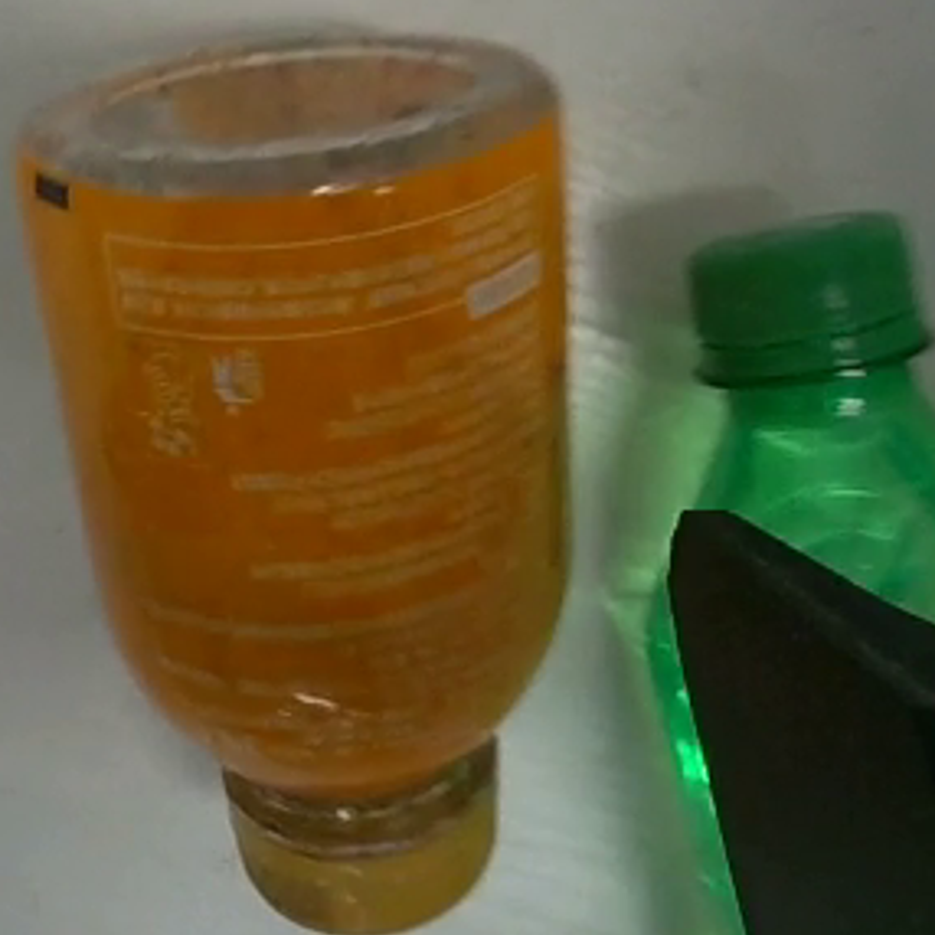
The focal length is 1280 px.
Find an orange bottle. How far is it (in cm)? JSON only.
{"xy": [308, 446], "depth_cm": 13.4}
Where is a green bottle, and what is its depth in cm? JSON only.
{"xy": [854, 527], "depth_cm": 17.6}
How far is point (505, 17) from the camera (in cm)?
19.5
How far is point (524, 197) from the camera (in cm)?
13.6
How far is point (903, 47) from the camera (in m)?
0.202
